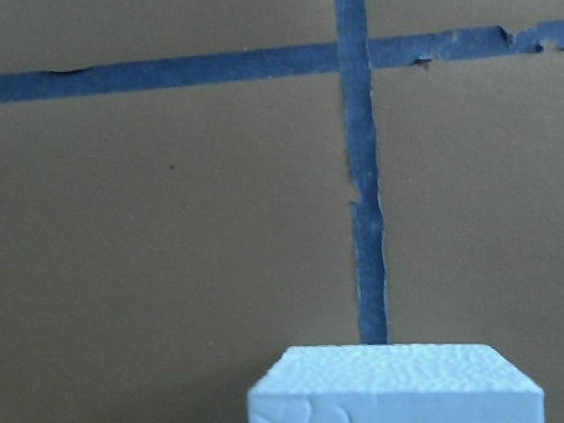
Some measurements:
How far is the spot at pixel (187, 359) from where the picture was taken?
18.2 centimeters.

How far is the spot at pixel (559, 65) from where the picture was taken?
17.2 centimeters.

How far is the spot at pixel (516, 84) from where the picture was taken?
17.4 centimeters.

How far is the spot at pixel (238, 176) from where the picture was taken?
18.5 centimeters.

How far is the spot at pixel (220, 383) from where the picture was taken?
18.0 centimeters.

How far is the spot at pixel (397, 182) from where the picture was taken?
17.7 centimeters.

